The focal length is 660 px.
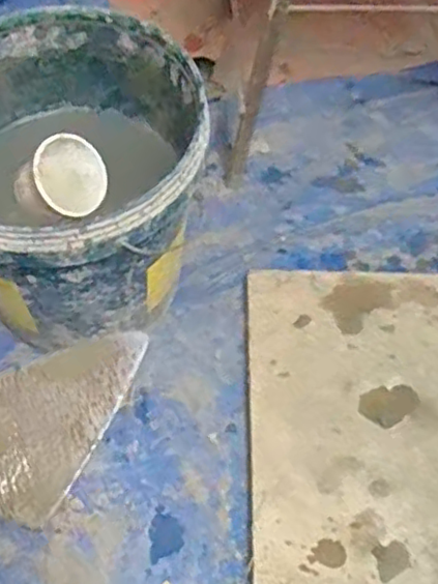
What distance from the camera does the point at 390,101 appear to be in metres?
1.12

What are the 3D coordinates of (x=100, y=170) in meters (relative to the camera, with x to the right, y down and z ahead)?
(-0.140, -0.142, 0.766)

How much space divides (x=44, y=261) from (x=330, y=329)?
0.41 meters

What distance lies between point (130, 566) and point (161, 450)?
13.7 cm

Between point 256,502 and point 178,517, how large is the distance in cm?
9.0

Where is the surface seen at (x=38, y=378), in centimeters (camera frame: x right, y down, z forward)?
(-12.6, 6.0, 44.7)

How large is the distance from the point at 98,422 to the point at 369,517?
419mm

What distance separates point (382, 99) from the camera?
1.12 m

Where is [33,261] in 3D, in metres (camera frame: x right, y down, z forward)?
(-0.174, -0.028, 0.602)

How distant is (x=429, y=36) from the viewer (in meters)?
1.17

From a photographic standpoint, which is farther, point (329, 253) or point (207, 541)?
point (329, 253)

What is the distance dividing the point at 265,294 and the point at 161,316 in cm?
14.0

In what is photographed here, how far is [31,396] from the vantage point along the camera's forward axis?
44.2 cm

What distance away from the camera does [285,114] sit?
107.6 centimetres

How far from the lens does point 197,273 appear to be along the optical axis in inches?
36.60

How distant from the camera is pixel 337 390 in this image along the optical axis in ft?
2.72

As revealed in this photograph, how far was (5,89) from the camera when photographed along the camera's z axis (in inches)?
30.06

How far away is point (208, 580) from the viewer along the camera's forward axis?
0.73 meters

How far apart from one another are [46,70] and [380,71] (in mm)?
618
